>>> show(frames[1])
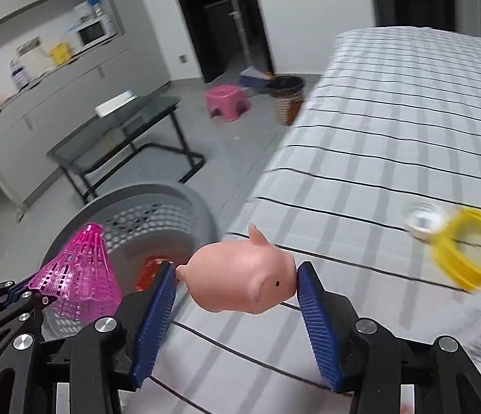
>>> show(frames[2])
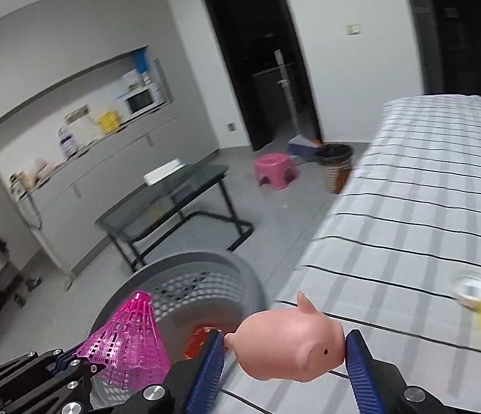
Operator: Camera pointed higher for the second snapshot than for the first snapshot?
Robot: yes
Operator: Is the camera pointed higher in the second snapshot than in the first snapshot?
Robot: yes
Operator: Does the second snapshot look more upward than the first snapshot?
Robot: yes
